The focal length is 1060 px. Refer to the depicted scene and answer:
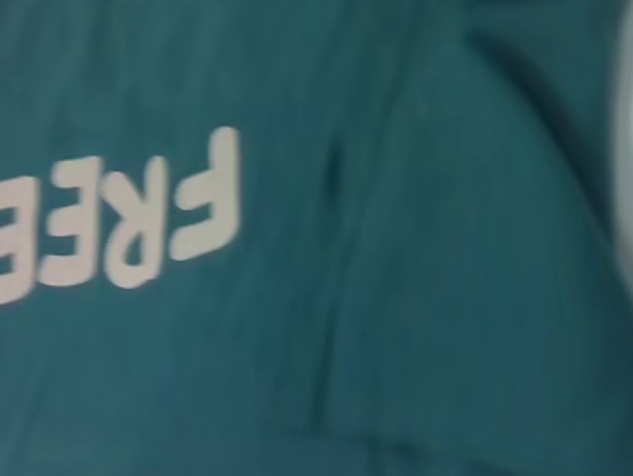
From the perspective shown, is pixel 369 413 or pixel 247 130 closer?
pixel 369 413

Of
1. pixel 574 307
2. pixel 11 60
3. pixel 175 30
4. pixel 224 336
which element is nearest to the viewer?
pixel 574 307

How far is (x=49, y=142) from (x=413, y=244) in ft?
0.658

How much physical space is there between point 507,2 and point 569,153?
0.057 m

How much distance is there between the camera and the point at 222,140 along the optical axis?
40.1 cm

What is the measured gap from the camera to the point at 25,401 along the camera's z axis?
437 mm

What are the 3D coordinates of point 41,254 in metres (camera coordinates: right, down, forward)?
(-0.115, 0.007, 0.452)

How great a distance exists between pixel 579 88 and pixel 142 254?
186mm

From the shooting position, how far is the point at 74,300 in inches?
17.04

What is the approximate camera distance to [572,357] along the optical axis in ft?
0.957

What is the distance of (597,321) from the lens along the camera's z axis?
0.291 meters

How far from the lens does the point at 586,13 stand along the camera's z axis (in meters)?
0.316

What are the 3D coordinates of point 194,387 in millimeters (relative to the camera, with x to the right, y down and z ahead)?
(-43, 53, 381)

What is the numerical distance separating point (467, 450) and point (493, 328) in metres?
0.036

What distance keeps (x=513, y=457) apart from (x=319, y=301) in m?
0.089

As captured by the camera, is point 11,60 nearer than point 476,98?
No

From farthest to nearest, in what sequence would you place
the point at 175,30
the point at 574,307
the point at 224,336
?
the point at 175,30 > the point at 224,336 > the point at 574,307

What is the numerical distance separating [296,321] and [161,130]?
0.365 feet

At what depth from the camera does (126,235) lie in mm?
423

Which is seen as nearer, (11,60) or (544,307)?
(544,307)

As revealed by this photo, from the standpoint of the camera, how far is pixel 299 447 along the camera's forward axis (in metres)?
0.347

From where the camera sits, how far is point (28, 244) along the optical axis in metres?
0.459

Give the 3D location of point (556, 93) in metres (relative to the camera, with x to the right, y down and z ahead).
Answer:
(0.073, -0.044, 0.315)
